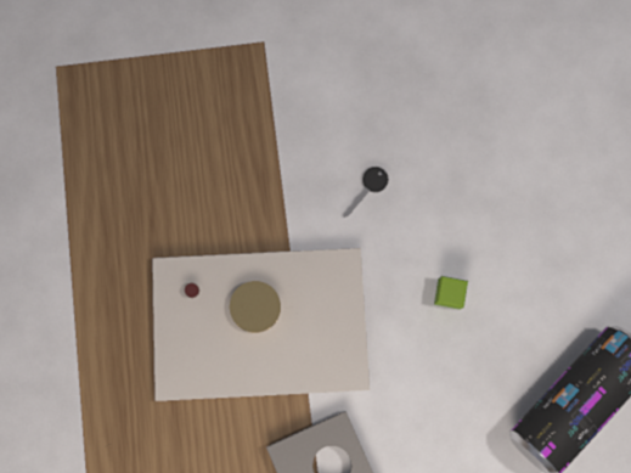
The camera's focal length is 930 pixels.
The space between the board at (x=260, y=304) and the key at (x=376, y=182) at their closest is 3.1 centimeters.
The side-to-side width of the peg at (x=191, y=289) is 1.3 centimeters.
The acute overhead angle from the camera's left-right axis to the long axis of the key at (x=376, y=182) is 59 deg.
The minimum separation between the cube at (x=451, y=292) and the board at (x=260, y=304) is 6.3 centimeters.
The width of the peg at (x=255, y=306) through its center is 4.6 centimeters.
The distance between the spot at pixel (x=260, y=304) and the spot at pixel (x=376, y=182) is 15.6 centimeters.
